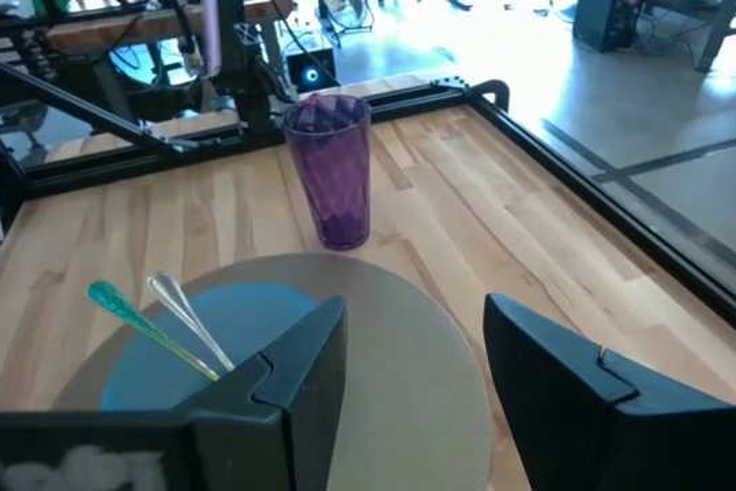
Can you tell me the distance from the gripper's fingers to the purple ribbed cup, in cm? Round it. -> ~37 centimeters
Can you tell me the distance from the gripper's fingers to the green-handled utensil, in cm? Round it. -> ~34 centimeters
